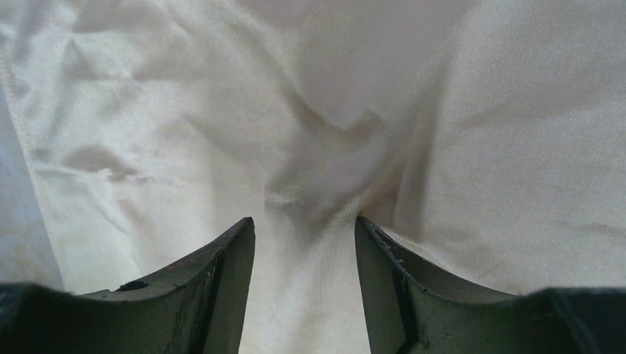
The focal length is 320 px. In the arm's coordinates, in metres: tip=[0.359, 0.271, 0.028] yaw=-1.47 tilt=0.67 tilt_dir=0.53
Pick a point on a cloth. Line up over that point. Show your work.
Cloth: pixel (300, 113)
Going straight down, the gripper lands at: (311, 214)
Gap right in the image ~ -0.005 m
Gap up in the image ~ 0.049 m
Image right, in the arm's axes = (cos(yaw), sin(yaw)) = (cos(-1.47), sin(-1.47)) = (0.101, -0.995)
Image up, in the arm's axes = (-sin(yaw), cos(yaw)) = (0.995, 0.101)
Move = gap right * image right + gap up * image up = -0.005 * (0.101, -0.995) + 0.049 * (0.995, 0.101) = (0.048, 0.010) m
New position = tip + move = (0.359, 0.271) + (0.048, 0.010) = (0.407, 0.281) m
Length of the move = sqrt(0.048**2 + 0.010**2) = 0.049 m
Lined up before the move (within 0.02 m)? 0.049 >= 0.02, so no
